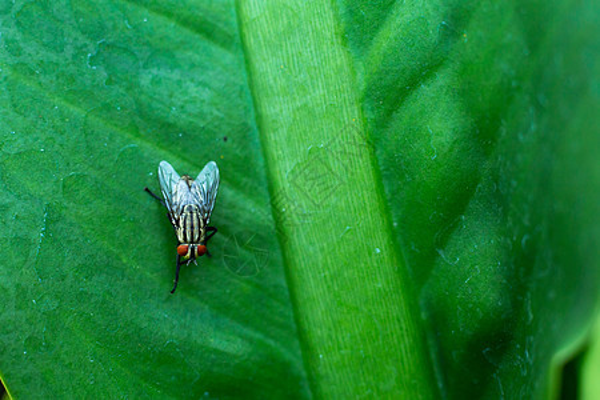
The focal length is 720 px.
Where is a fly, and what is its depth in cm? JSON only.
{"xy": [188, 210], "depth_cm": 8.2}
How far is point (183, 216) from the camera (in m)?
0.082
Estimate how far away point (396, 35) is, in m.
0.072
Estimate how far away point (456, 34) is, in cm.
7.0
